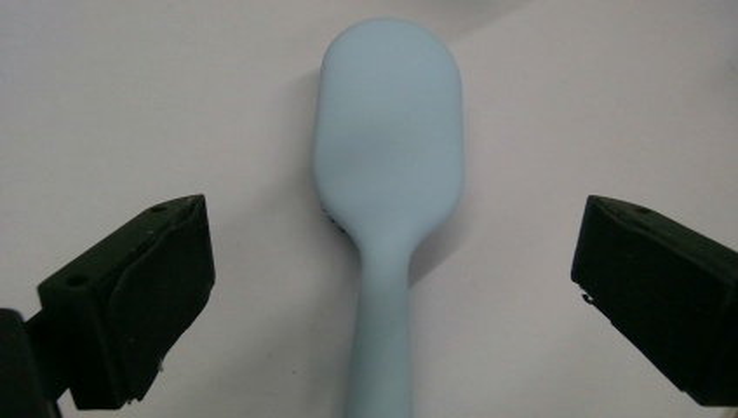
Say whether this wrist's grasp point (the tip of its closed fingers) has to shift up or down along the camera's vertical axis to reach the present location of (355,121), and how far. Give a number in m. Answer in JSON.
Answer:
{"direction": "up", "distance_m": 0.046}

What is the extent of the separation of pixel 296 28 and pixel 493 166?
0.151 m

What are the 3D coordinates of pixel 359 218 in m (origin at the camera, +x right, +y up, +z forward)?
(-0.003, -0.004, 0.162)

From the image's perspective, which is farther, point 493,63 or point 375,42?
point 493,63

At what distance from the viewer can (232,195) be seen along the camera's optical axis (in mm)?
191

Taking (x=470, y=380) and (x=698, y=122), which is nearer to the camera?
(x=470, y=380)

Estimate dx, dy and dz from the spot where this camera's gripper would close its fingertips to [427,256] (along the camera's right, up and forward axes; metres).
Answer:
(0.020, -0.018, 0.080)

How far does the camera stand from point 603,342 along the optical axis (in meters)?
0.188

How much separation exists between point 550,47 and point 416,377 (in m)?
0.239

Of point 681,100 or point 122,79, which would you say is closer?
point 122,79

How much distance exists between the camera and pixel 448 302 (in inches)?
7.28

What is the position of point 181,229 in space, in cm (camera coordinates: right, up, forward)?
(-3.8, -0.4, 7.8)

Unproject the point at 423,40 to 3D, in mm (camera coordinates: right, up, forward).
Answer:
(29, 87, 194)

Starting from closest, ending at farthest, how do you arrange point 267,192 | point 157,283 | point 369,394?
point 157,283, point 369,394, point 267,192

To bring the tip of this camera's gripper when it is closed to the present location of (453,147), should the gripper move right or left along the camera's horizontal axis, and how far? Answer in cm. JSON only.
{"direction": "right", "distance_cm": 3.0}

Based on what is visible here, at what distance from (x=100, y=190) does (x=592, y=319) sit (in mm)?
255

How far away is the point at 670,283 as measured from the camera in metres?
0.068

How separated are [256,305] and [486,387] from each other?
0.366ft

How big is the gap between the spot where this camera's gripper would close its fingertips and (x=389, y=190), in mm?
53

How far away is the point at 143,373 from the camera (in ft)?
0.218

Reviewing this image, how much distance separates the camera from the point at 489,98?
0.239m

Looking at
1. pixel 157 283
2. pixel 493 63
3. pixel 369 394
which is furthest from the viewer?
pixel 493 63

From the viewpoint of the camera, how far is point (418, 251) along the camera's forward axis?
0.193 meters

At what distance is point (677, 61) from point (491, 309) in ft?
0.821

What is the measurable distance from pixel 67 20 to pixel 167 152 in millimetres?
111

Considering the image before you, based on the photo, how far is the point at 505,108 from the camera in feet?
0.780

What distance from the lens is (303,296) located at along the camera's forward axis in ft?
0.579
